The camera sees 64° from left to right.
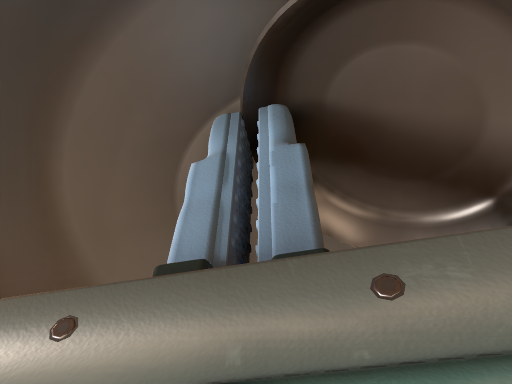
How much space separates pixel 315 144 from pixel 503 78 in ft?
0.212

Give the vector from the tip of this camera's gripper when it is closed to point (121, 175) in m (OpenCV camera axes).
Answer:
(-0.054, 0.015, 0.016)

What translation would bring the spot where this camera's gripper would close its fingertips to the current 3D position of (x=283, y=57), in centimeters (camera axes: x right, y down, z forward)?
(0.9, -2.3, -1.5)

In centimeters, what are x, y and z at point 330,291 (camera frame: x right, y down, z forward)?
(1.1, 1.5, 6.0)

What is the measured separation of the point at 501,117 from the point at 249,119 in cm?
8.0

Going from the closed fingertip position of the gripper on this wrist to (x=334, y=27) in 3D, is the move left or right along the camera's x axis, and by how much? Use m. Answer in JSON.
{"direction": "right", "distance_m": 0.024}

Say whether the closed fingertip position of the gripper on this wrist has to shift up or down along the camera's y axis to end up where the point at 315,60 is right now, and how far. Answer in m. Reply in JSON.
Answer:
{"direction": "up", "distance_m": 0.022}

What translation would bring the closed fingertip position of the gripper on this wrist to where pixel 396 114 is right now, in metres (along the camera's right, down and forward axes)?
(0.047, -0.004, -0.013)

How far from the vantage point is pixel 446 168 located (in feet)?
0.471

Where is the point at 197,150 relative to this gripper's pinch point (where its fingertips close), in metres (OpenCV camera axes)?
(-0.023, 0.005, 0.016)

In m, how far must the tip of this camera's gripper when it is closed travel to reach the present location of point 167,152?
0.039

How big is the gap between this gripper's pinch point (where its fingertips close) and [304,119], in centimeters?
1.9

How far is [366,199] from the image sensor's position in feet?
0.539

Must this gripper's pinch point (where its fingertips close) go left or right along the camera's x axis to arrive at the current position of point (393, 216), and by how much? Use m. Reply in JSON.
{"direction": "right", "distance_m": 0.054}

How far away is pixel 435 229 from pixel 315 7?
0.090 metres

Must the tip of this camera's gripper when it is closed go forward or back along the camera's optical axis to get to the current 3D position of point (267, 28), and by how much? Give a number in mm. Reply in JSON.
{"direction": "back", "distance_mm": 30}

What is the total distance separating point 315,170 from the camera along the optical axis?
0.165m

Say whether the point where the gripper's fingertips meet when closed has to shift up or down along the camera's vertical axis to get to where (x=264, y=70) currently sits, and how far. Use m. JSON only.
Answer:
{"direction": "up", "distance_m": 0.019}

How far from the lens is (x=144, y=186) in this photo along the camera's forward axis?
17.4 cm

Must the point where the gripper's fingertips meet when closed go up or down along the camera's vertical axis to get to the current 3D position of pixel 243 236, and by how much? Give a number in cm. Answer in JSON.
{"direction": "down", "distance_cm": 3.4}
